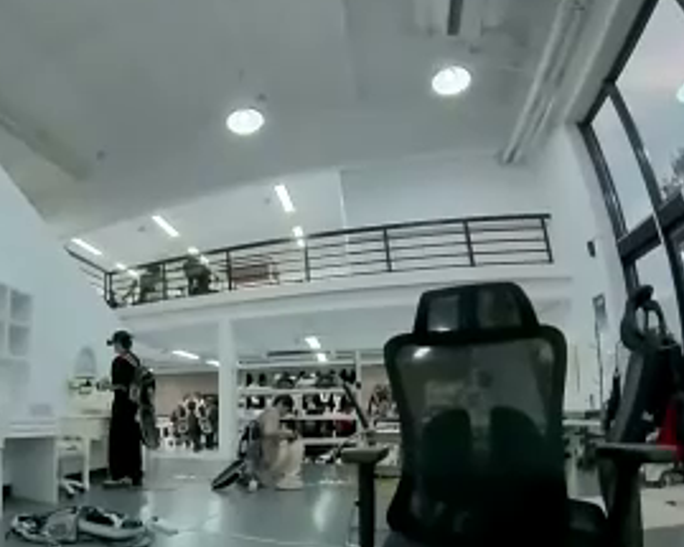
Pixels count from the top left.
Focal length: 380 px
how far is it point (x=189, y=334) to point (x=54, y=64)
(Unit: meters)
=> 4.70 metres
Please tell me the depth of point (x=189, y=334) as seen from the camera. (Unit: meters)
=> 6.11 metres
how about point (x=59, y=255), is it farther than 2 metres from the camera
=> yes
